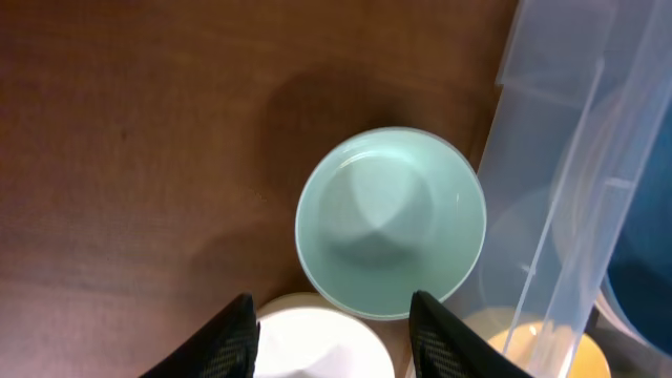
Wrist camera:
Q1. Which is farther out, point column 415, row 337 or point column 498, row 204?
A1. Point column 498, row 204 is farther.

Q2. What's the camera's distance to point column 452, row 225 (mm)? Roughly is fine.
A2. Around 239mm.

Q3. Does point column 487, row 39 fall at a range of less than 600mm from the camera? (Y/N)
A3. Y

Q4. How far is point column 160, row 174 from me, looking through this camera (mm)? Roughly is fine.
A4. It's roughly 237mm from the lens.

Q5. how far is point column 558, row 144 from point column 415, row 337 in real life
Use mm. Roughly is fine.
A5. ~243mm

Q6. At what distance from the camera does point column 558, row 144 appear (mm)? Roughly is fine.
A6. Close to 264mm.

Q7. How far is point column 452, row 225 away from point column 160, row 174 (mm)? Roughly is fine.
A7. It's about 208mm.

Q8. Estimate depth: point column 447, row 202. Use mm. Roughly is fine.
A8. I'd say 241mm.

